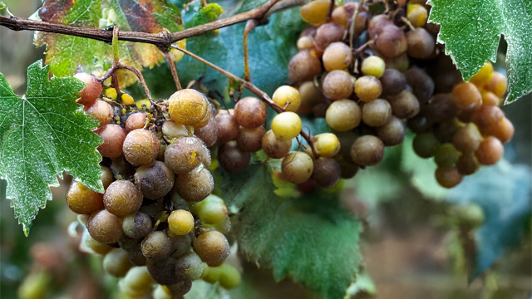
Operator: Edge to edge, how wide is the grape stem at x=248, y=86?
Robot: 2 millimeters
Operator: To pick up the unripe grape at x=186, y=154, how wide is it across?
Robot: 14 millimeters
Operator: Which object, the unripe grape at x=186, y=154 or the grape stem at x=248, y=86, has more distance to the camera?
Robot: The grape stem
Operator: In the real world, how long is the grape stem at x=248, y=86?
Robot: 65 millimeters
